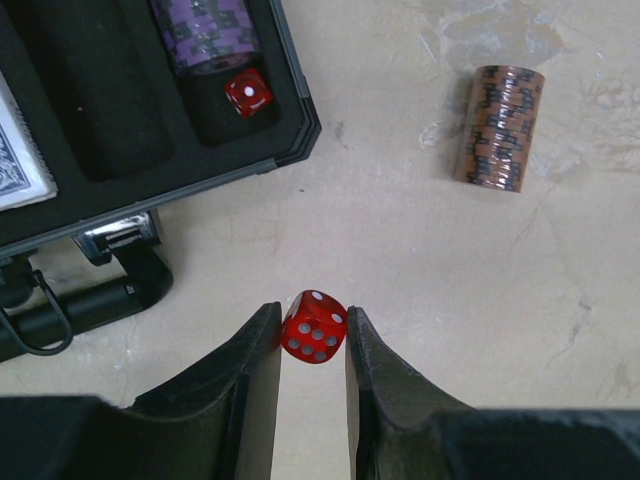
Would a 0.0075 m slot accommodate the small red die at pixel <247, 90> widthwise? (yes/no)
no
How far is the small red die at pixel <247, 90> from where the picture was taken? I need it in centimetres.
Looks like 20.2 cm.
